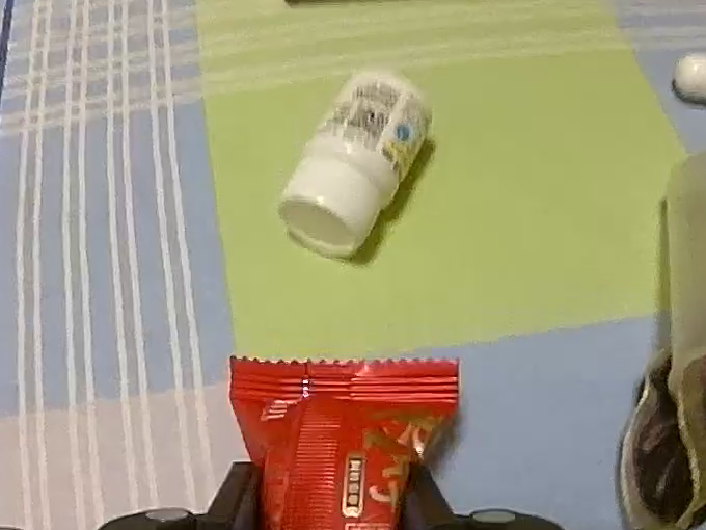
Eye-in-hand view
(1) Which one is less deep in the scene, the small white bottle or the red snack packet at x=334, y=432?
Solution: the red snack packet
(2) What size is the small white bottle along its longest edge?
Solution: approx. 5.3 cm
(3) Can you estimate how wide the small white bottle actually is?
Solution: approx. 2.6 cm
